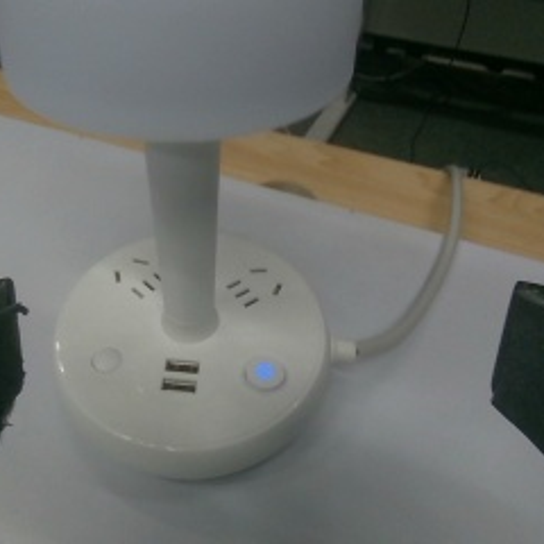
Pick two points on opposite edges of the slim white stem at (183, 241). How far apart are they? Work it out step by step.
True size ≈ 2.0 cm
Opposite edges: (157, 241), (216, 241)
Size in pixels = 216 − 157 = 59 px
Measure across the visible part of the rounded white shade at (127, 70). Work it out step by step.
True size ≈ 7.9 cm
Opposite edges: (5, 70), (352, 70)
Size in pixels = 352 − 5 = 347 px
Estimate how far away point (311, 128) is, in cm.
162.1
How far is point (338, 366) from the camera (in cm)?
23.1
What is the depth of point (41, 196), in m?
0.318
